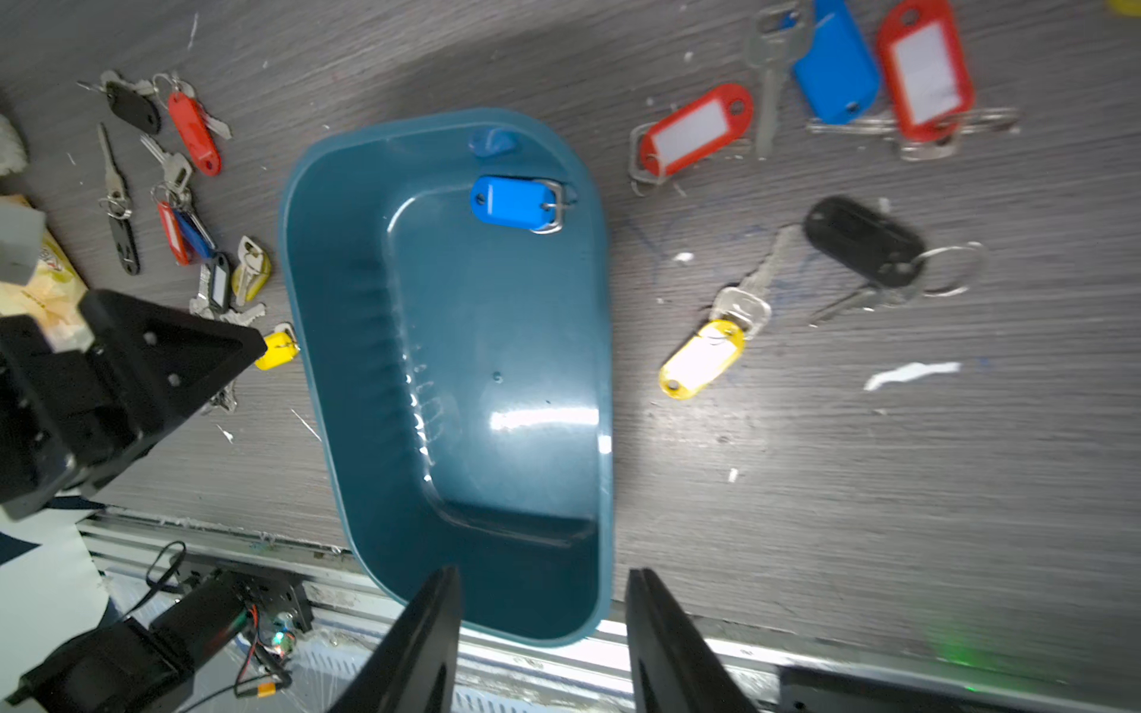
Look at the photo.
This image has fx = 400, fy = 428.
Report the longest visible dimension of the blue tag. Report lengths in centimeters. Roughly is fine. Don't use digits. Five centimetres.
